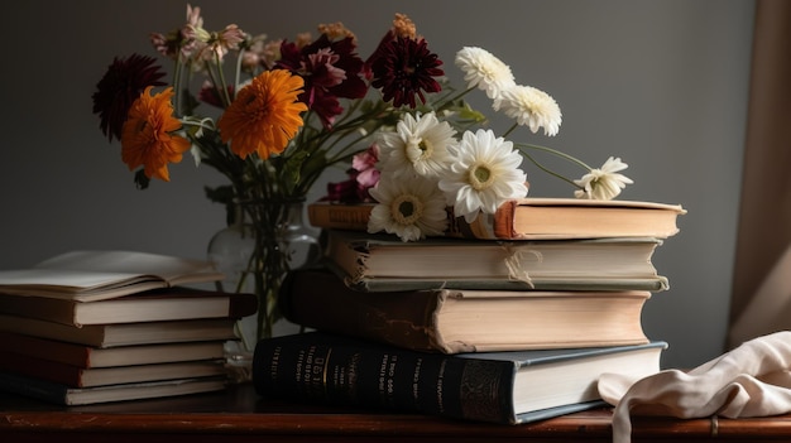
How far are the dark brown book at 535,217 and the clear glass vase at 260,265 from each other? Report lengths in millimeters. 289
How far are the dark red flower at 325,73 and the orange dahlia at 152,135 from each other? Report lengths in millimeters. 135
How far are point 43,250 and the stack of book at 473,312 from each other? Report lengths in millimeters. 572
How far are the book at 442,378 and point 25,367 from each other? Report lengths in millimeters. 333
